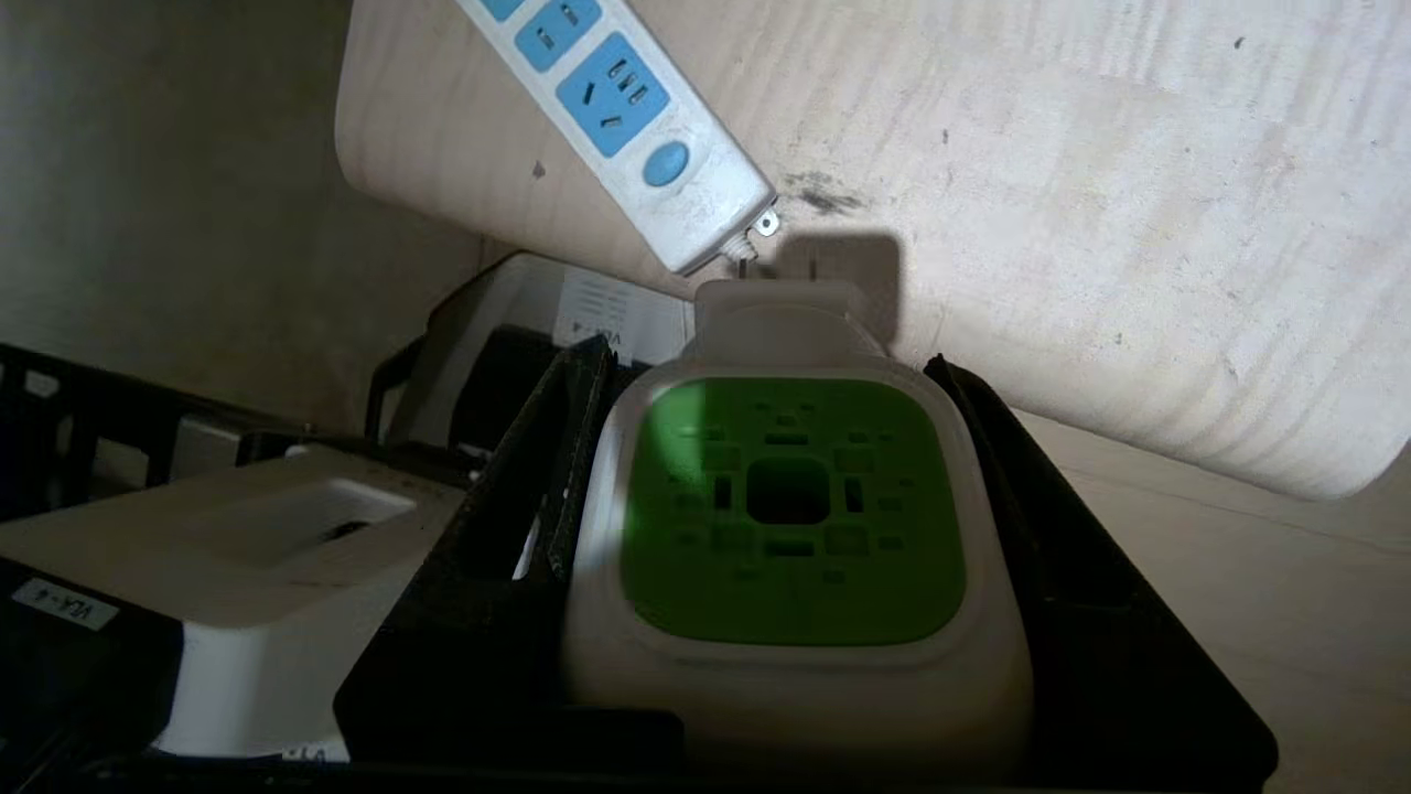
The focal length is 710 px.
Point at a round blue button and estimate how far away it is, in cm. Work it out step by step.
Position in the image: (668, 161)
Opposite edges: (647, 183), (685, 144)
Size in the image = √((685 − 647)² + (183 − 144)²) = 54 px
Actual size ≈ 2.3 cm
Distance = focal length × actual size ÷ size in the image = 710 × 2.3 ÷ 54 = 30.2 cm
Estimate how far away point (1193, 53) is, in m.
0.261
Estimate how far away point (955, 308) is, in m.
0.289
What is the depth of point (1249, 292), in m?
0.263
